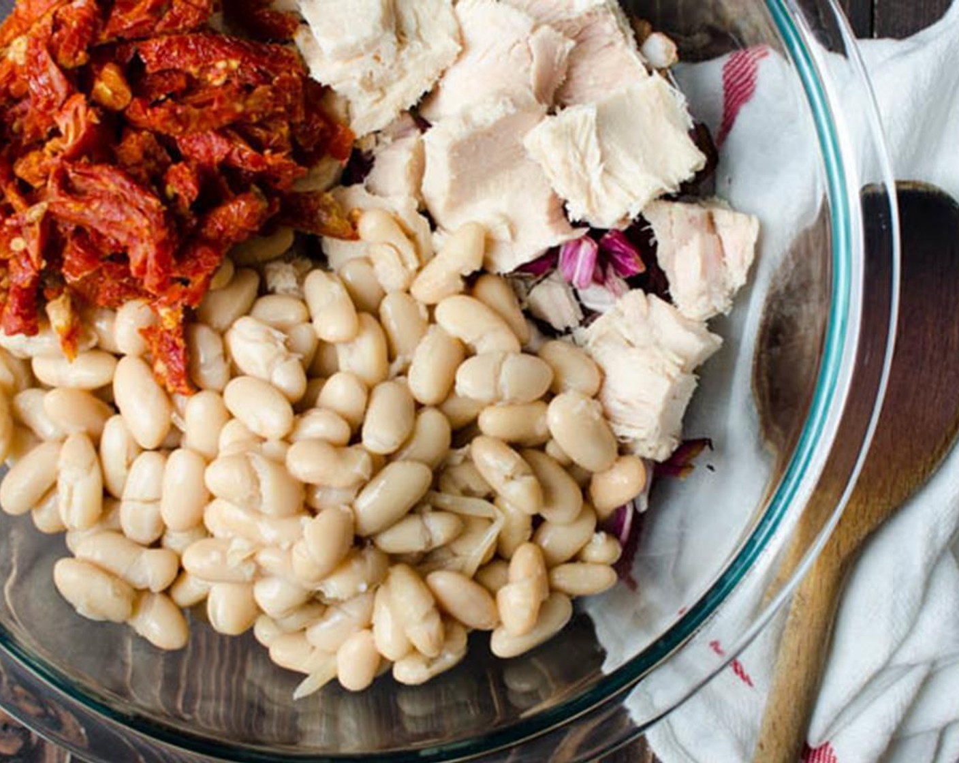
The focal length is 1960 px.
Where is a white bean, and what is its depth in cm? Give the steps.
Pixel: (131, 561)
Edge pixels: (77, 543), (176, 575)
Span in pixels = √((176 - 77)² + (575 - 543)²) = 104 px
Physical span ≈ 1.8 cm
Distance from the camera = focal length · physical span / span in pixels = 1960 · 1.8 / 104 = 33.9 cm
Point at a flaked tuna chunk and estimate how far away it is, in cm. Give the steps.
Pixel: (617, 152)
Edge pixels: (547, 176), (691, 123)
Span in pixels = √((691 - 547)² + (176 - 123)²) = 153 px
Physical span ≈ 2.6 cm
Distance from the camera = focal length · physical span / span in pixels = 1960 · 2.6 / 153 = 33.3 cm
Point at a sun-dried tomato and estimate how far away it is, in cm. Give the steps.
Pixel: (117, 216)
Edge pixels: (60, 166), (171, 264)
Span in pixels = √((171 - 60)² + (264 - 166)²) = 148 px
Physical span ≈ 2.4 cm
Distance from the camera = focal length · physical span / span in pixels = 1960 · 2.4 / 148 = 31.8 cm
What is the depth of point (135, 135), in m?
0.324
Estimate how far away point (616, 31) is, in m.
0.340
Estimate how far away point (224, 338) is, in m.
0.337
